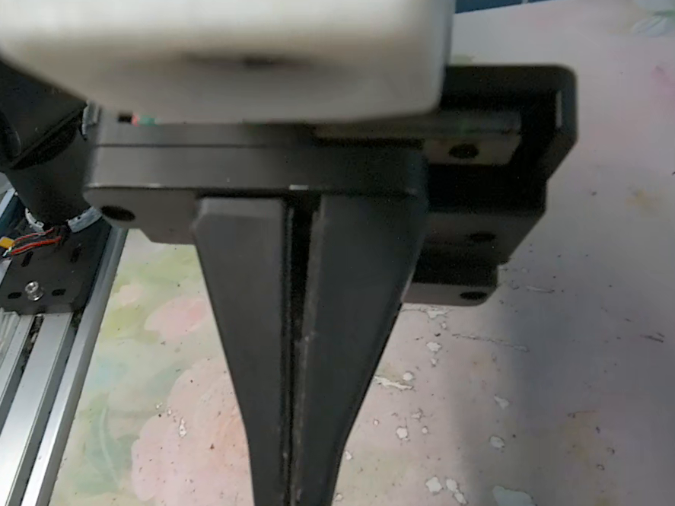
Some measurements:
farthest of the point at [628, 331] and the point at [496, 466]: point at [628, 331]
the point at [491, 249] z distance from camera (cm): 13
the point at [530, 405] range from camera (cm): 29
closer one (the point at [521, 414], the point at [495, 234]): point at [495, 234]
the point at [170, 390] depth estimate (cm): 30
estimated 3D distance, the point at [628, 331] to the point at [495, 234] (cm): 24
